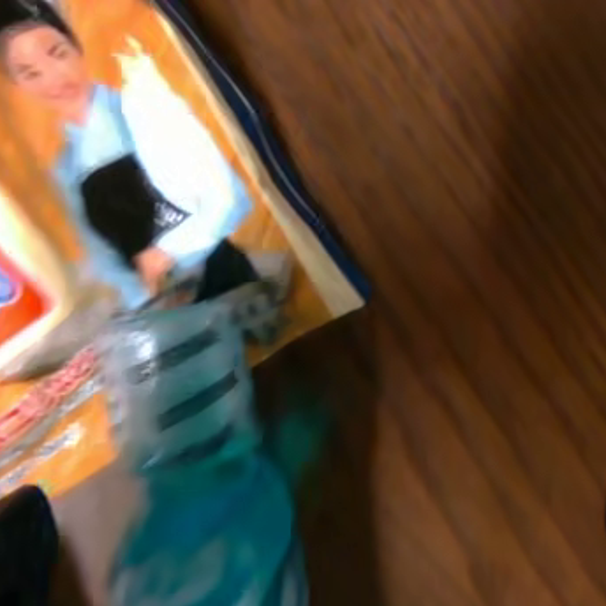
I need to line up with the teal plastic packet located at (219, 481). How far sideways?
2.2 cm left
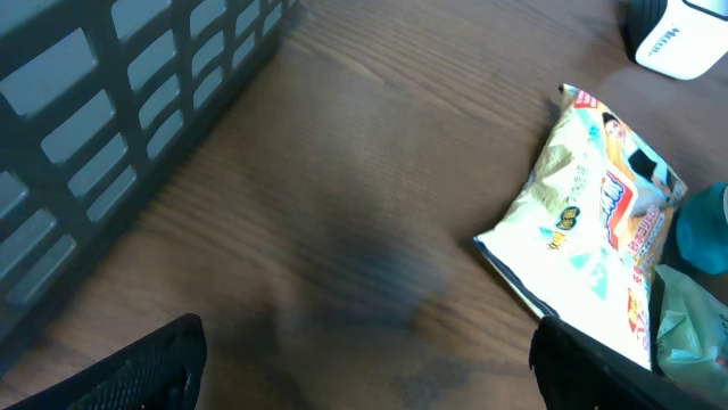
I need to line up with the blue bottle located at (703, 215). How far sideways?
25.4 cm right
